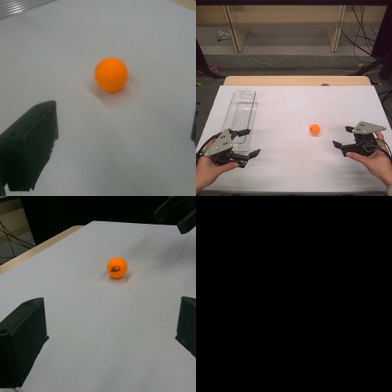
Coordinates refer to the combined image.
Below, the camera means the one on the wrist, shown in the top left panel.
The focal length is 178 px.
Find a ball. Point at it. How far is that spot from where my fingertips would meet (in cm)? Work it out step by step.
Where the fingertips would meet: pixel (122, 108), depth ≈ 11.2 cm
Ball: pixel (111, 74), depth ≈ 20.1 cm
Ahead = object depth - fingertip depth = 20.1 - 11.2 = 8.9 cm
Right of the fingertips ≈ -0.5 cm
Down from the fingertips ≈ -3.3 cm
Distance = sqrt(ahead^2 + right^2 + down^2) = sqrt(8.9^2 + (-0.5)^2 + (-3.3)^2) = 9.5 cm
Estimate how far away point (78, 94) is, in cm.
22.5
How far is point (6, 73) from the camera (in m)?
0.25
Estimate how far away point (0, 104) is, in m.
0.21
